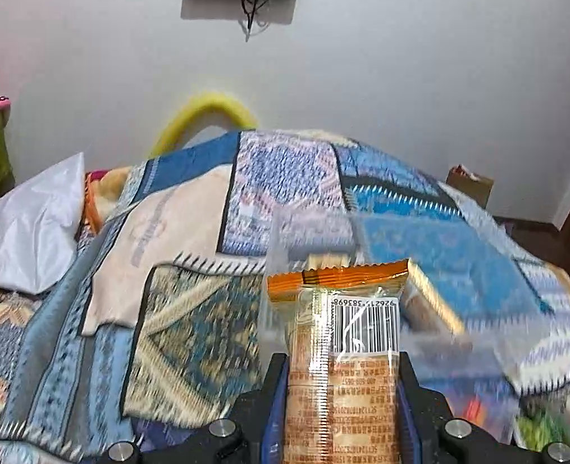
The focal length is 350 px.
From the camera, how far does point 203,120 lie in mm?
1301

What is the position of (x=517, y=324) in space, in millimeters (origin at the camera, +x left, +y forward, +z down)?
(-271, 328, 104)

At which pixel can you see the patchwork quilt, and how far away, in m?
(61, 339), 0.313 m

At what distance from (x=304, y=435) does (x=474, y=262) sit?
40.7 cm

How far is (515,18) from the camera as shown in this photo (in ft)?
3.594

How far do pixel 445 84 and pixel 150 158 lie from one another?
1.287m

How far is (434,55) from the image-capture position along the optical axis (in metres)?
1.228

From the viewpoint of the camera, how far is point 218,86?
125.1 cm

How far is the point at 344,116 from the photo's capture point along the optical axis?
1371 mm

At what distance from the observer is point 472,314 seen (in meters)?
0.341

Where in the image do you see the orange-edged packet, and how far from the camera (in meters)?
(342, 396), 0.091 meters

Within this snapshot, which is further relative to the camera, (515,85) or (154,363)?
(515,85)

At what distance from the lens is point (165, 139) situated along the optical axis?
1.318m

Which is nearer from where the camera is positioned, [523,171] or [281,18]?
[281,18]

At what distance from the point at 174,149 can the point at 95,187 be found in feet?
2.367

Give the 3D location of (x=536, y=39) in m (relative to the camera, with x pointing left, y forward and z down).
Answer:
(-1.133, 1.144, -0.995)

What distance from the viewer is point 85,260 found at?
0.436 metres

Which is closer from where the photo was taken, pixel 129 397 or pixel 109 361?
pixel 129 397

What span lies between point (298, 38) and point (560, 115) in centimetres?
145.2
